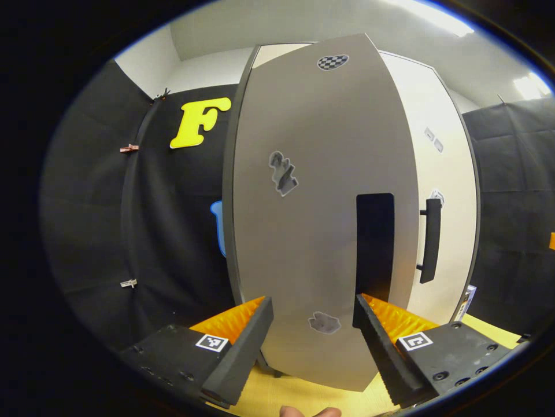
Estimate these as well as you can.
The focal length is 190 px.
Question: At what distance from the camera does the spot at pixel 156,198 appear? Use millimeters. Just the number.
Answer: 765

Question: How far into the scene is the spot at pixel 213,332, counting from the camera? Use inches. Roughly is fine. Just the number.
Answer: 3

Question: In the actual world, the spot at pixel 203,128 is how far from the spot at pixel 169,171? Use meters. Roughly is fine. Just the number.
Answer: 0.29

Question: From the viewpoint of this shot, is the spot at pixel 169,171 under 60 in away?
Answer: Yes.

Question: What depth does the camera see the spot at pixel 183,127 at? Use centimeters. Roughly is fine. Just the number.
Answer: 79

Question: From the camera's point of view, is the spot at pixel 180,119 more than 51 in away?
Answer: No.

